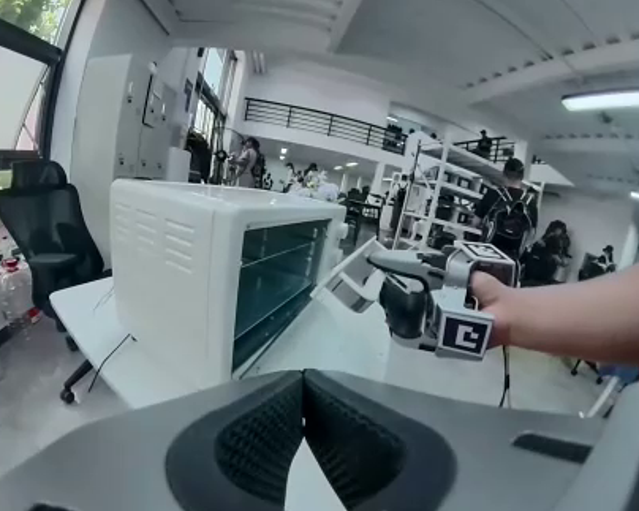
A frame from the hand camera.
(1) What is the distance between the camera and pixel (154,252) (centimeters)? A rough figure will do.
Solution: 26
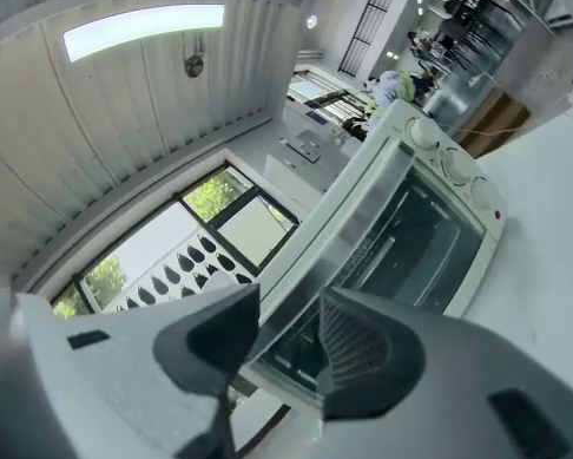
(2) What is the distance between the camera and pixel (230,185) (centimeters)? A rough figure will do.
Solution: 250
